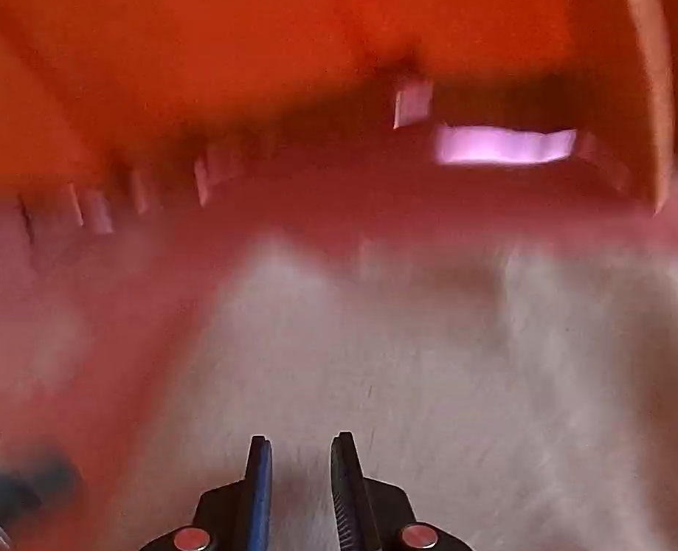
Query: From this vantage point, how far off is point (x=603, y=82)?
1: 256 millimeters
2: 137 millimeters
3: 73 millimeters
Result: 1
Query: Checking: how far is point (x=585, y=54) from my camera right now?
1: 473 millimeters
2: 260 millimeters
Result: 2
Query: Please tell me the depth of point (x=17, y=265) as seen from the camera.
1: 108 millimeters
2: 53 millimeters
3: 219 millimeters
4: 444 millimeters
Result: 4
